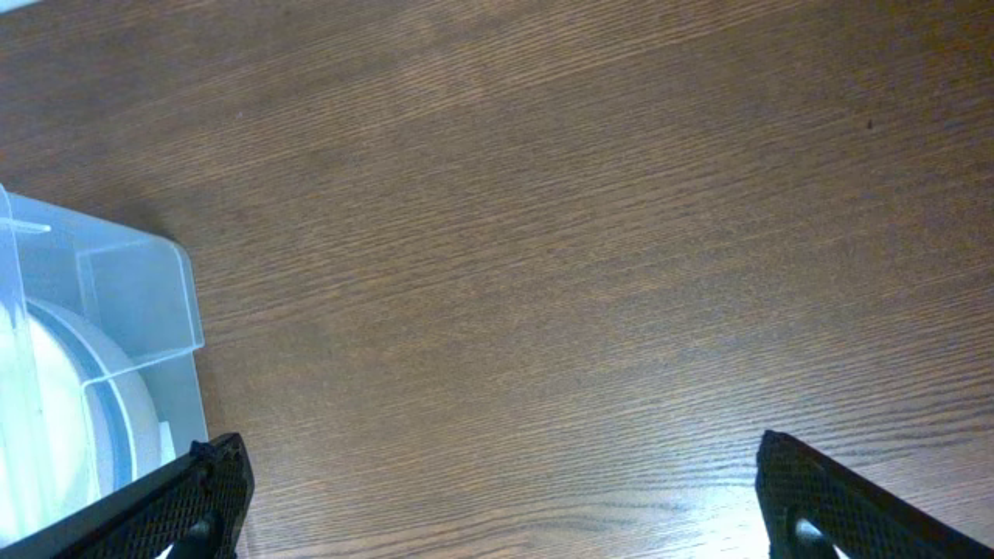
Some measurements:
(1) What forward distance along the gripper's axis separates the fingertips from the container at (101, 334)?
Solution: roughly 0.184 m
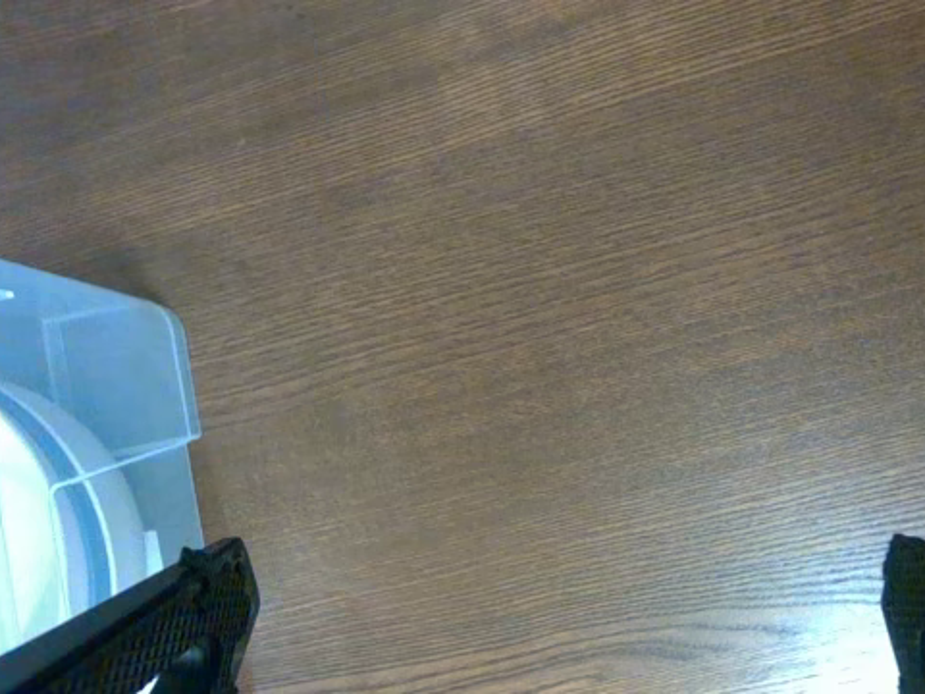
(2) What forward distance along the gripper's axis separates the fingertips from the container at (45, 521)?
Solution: roughly 0.120 m
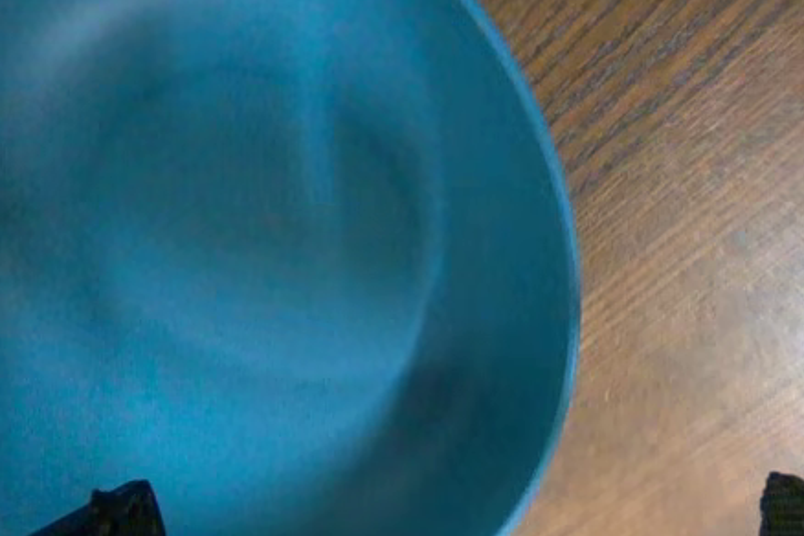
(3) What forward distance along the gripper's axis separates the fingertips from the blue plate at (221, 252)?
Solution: roughly 0.105 m
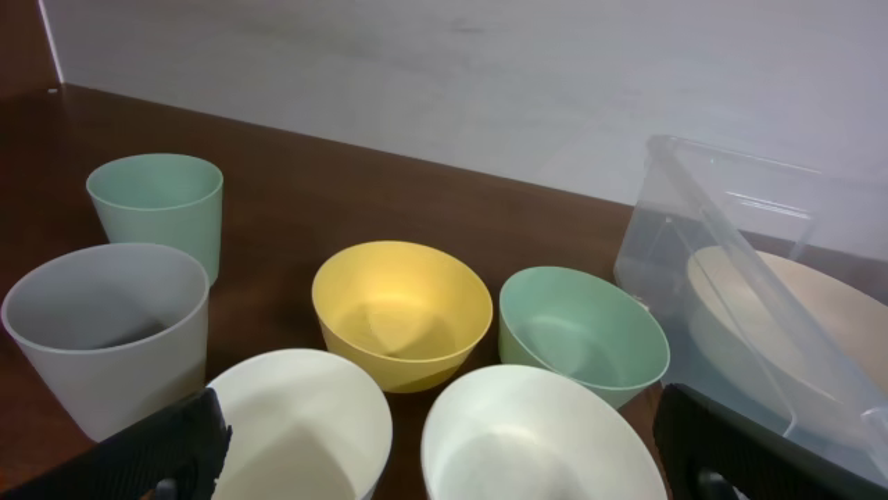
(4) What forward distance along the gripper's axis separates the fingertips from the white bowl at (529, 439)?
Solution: roughly 0.123 m
